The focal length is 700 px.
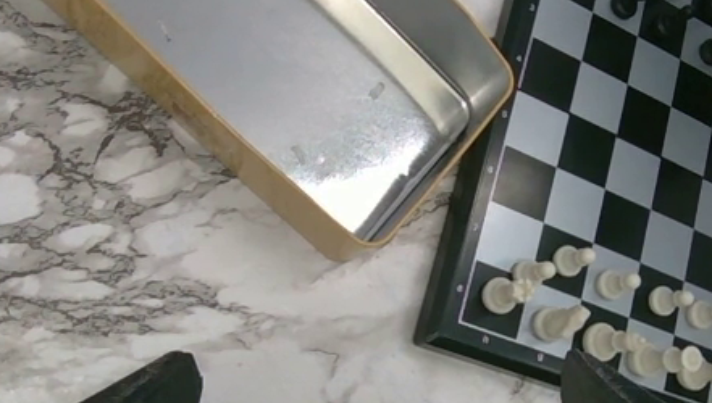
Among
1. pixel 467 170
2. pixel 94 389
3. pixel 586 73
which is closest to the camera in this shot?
pixel 94 389

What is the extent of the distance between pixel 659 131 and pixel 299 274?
0.221 meters

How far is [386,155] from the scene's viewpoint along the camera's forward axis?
35.2 centimetres

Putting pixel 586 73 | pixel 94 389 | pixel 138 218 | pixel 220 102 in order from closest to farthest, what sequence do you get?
pixel 94 389 < pixel 138 218 < pixel 220 102 < pixel 586 73

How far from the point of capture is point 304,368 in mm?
320

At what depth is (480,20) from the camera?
39.0 centimetres

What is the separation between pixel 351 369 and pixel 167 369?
0.664 feet

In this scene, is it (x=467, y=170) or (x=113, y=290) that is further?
(x=467, y=170)

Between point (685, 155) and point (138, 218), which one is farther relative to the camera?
point (685, 155)

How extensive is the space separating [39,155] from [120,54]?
2.16 inches

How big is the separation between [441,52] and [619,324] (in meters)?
0.169

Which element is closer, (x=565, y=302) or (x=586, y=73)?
(x=565, y=302)

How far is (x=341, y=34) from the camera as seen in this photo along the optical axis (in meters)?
0.361

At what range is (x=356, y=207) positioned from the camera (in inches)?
13.45

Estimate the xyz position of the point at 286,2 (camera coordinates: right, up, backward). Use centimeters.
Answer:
(-3.3, 9.6, -35.6)

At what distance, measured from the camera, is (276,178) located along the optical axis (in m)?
0.292

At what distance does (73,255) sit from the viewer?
30.3 cm

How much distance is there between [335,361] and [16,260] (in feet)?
0.465

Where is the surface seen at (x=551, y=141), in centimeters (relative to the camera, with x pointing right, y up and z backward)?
(10.3, 3.2, -36.8)

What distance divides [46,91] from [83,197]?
48mm

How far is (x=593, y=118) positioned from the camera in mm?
379

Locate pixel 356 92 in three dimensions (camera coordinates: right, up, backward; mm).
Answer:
(1, 53, -355)

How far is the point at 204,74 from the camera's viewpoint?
1.100 ft
